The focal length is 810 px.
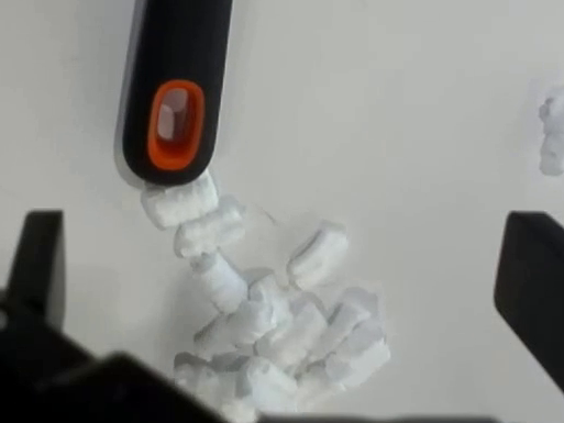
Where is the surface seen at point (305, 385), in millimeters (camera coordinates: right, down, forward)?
(9, 78, 381)

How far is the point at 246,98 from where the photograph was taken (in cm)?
35.0

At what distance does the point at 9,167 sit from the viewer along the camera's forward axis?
32.7 centimetres

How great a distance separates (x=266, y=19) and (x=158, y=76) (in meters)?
0.059

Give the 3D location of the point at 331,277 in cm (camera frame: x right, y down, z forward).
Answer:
(2.1, 2.9, 38.0)

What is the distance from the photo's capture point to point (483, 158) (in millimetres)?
382

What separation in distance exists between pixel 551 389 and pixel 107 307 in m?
0.217

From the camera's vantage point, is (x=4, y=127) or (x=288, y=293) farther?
(x=288, y=293)

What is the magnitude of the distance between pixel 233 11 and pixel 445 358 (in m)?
0.192

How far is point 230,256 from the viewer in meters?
0.366

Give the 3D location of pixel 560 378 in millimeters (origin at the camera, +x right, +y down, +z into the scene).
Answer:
(46, 28, 151)

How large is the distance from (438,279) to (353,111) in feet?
0.294

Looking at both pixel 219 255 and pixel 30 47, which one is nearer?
pixel 30 47

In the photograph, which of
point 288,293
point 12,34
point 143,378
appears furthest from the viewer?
point 288,293

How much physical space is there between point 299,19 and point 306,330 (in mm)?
138

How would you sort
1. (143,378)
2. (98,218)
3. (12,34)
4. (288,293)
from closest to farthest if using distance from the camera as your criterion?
(143,378), (12,34), (98,218), (288,293)

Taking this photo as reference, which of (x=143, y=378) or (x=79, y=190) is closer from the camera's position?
(x=143, y=378)

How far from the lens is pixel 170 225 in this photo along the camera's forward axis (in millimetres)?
352

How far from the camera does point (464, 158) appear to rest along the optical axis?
1.246 ft

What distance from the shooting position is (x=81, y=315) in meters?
0.355

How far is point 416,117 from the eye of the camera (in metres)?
0.370

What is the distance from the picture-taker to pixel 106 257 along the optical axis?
0.350 meters

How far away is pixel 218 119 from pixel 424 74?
97 mm
